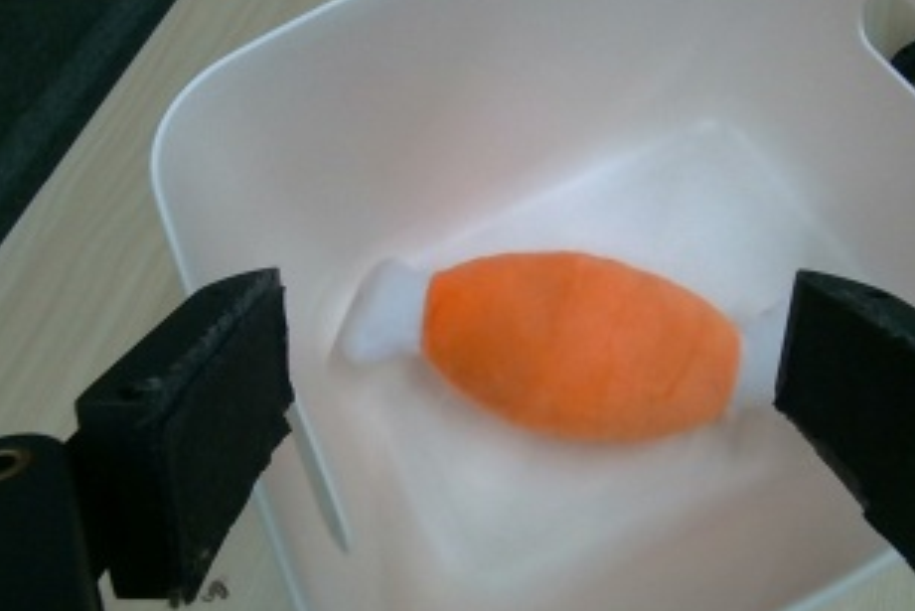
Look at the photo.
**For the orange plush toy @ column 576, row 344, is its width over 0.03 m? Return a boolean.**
true

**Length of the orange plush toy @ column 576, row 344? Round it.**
0.15 m

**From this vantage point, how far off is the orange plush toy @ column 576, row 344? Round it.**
0.24 m

